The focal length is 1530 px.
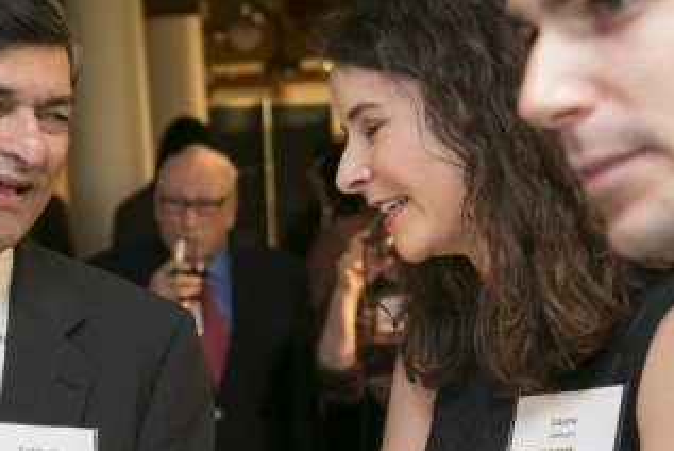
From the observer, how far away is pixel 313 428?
14.3 ft

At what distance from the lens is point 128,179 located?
9841 mm

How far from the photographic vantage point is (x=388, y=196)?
1903 millimetres

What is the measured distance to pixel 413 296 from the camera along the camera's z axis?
6.57 feet

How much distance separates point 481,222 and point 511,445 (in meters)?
0.27

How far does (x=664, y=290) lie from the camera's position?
181cm

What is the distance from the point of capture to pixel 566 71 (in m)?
1.03

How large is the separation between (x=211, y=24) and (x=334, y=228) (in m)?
10.8

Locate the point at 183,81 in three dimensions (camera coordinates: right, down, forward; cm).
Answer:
(-127, -119, 1270)

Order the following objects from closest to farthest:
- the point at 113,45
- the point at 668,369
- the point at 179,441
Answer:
the point at 668,369 → the point at 179,441 → the point at 113,45

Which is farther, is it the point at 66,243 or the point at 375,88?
the point at 66,243

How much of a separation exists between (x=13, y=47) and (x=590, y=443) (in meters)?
0.92

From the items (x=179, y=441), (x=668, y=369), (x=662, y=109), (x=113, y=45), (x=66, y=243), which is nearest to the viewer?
(x=662, y=109)

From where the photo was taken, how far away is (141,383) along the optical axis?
202 centimetres

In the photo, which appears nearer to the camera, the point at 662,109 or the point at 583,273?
the point at 662,109

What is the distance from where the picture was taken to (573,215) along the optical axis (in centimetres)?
183

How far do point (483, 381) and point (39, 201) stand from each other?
63cm

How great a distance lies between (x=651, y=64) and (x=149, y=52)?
12.1 metres

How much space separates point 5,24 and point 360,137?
0.51 metres

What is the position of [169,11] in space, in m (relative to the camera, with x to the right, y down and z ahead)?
(-1.40, -1.78, 12.77)

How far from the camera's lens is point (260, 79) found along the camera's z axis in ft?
58.9

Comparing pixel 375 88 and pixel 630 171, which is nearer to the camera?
pixel 630 171

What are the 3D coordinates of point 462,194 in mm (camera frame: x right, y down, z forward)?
(151, -37, 1863)
